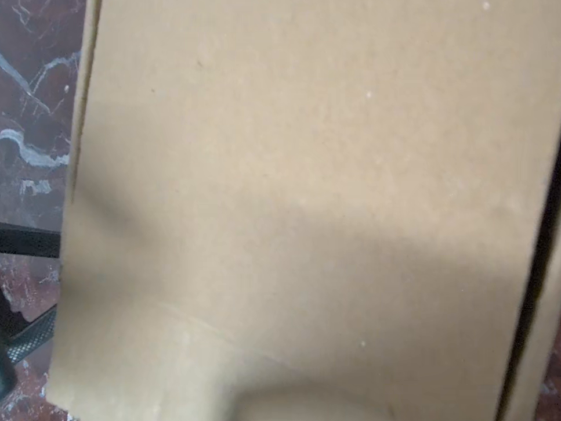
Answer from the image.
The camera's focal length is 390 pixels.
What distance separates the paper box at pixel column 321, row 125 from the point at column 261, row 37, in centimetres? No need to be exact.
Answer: about 3cm
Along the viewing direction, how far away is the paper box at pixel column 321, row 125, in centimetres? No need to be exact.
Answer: about 9cm
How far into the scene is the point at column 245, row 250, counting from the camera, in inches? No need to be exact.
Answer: about 4in
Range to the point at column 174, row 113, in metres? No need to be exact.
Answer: about 0.12m
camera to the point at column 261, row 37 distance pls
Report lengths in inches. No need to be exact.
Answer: about 4in
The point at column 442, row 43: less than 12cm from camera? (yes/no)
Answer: yes
